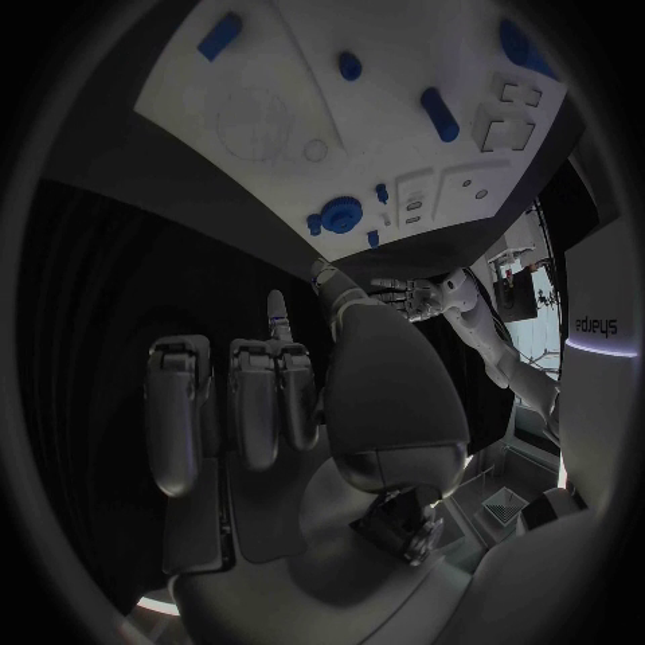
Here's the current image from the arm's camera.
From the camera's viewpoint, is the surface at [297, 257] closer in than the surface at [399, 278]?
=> yes
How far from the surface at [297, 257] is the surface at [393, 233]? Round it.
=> 0.20 meters
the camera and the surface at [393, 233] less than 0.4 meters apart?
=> yes
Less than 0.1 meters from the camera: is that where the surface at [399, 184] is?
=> no
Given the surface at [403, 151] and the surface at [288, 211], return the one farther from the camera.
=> the surface at [288, 211]
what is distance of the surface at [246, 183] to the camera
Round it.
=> 0.17 meters
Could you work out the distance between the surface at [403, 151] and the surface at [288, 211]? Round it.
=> 0.16 meters
